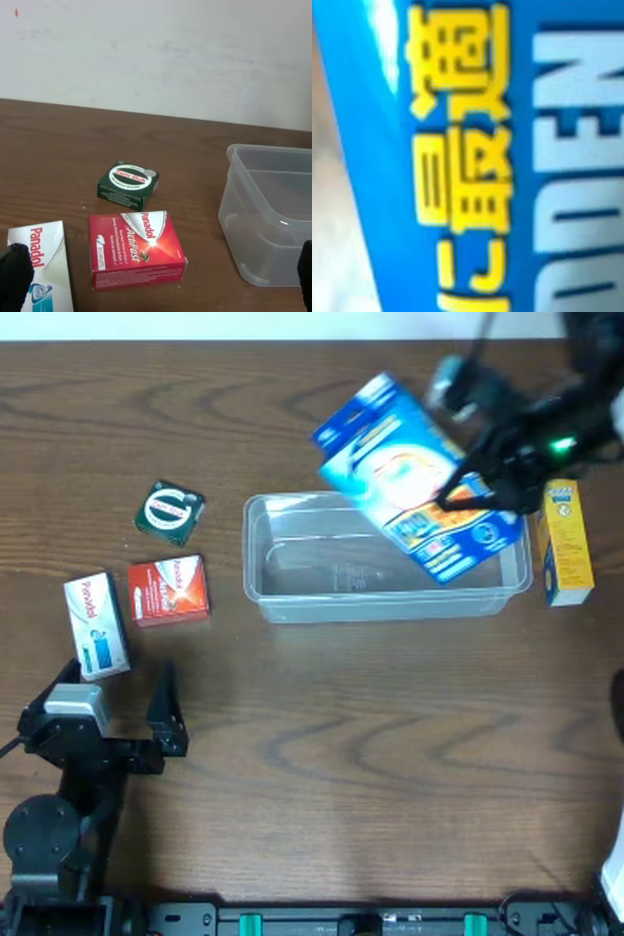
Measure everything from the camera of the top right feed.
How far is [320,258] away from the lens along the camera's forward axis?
1.337 ft

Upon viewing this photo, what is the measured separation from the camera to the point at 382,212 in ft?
0.182

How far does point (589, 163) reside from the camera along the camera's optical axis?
50mm

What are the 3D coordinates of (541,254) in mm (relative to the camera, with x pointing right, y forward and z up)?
(6, 52, -8)

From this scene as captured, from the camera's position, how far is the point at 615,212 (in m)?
0.052

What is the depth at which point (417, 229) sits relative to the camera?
5.4 cm

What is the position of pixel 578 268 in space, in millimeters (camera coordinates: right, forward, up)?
(9, 52, -9)

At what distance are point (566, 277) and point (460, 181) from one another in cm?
1.2

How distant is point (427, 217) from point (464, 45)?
15mm

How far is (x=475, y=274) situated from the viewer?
2.07 inches

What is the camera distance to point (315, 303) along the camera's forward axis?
0.404 meters

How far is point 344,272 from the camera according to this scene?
1.308ft

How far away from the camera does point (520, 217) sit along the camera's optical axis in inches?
2.01

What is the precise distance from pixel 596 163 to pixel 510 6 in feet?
0.047

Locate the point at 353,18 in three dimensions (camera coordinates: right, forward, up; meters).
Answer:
(-0.009, 0.052, 0.011)
